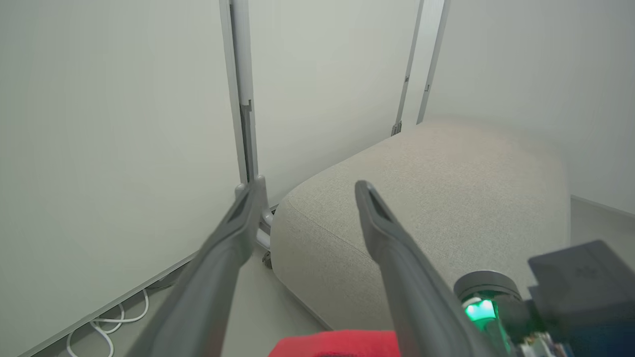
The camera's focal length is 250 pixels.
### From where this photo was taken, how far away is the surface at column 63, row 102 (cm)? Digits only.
41.3

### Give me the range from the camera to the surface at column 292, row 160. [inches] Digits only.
37.5

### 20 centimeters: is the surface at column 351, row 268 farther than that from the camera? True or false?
True.

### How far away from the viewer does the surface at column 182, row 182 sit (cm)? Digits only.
64.6

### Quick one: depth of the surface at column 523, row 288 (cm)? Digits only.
35.6

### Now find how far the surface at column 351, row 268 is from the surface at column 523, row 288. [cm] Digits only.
25.9

